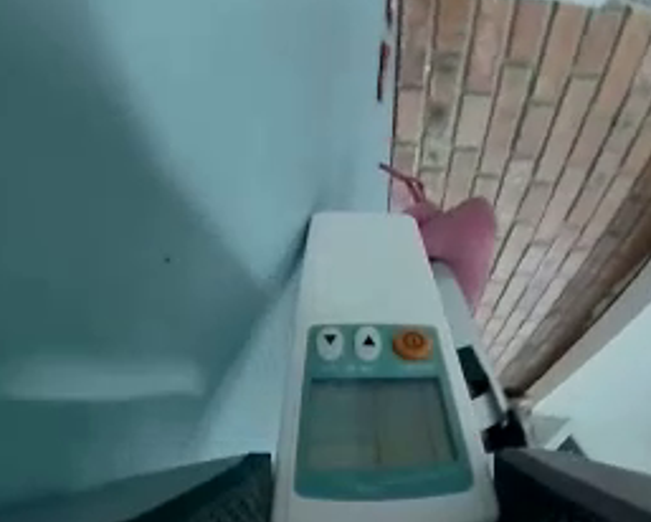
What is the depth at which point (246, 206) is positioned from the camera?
0.442 feet

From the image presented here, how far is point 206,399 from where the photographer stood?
122 mm

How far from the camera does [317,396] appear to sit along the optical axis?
0.334ft

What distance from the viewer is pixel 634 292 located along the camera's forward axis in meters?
0.775

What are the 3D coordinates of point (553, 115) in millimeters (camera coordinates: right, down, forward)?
(397, -263, 581)

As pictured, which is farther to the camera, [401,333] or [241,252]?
[241,252]

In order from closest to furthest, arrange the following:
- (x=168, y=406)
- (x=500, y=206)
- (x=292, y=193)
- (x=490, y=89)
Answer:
(x=168, y=406) < (x=292, y=193) < (x=490, y=89) < (x=500, y=206)

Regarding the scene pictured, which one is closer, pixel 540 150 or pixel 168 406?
pixel 168 406

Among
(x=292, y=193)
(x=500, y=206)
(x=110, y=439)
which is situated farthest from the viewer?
(x=500, y=206)

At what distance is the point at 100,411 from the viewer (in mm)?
75

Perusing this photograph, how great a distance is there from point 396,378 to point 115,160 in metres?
0.087

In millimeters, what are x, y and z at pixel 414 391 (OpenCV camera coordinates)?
(24, 36, 100)

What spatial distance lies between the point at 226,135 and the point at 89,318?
0.220 ft

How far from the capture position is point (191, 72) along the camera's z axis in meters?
0.090

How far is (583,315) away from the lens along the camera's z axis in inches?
39.42

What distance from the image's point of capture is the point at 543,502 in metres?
0.061

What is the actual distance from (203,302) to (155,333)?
0.077 feet

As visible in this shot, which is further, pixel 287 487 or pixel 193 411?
pixel 193 411

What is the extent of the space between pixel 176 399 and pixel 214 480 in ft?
0.124

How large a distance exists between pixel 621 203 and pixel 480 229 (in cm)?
69.9

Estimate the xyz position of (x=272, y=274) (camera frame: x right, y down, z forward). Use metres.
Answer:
(-0.024, 0.006, 0.170)

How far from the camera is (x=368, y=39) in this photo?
0.319 metres

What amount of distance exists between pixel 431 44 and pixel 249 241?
1.853 feet
